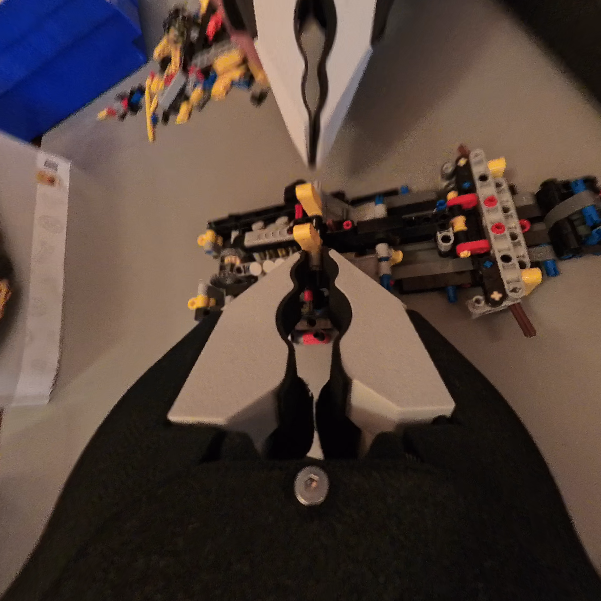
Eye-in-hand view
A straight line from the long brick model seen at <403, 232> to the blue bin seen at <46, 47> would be 0.427 metres long.
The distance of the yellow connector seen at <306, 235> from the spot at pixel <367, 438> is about 0.109 metres.
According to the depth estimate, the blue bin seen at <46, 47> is 0.310 metres from the camera.
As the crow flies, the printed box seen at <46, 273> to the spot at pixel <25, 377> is 0.096 metres.
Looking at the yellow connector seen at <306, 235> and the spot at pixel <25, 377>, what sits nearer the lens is the yellow connector seen at <306, 235>.
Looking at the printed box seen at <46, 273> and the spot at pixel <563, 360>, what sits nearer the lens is the spot at pixel <563, 360>.
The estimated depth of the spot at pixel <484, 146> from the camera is 0.174 metres.
